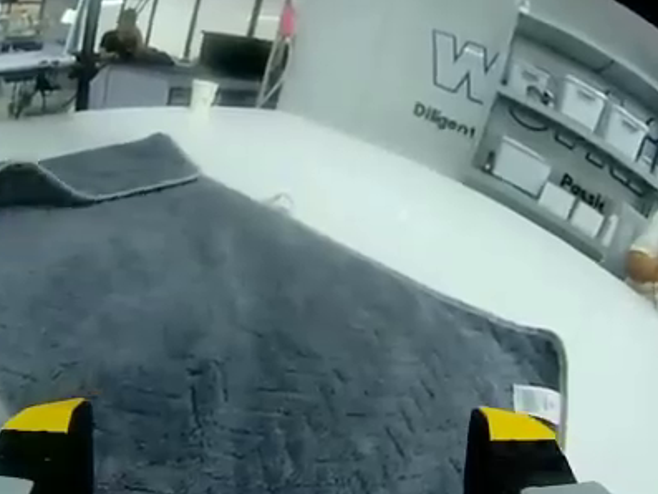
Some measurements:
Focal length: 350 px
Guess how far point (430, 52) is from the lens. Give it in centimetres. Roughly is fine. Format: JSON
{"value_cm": 237}
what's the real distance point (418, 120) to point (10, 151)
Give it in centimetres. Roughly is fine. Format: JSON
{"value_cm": 267}
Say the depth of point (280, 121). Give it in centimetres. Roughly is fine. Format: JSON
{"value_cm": 101}
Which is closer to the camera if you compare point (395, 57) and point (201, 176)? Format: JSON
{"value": "point (201, 176)"}
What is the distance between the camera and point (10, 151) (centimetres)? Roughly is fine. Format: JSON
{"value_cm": 33}
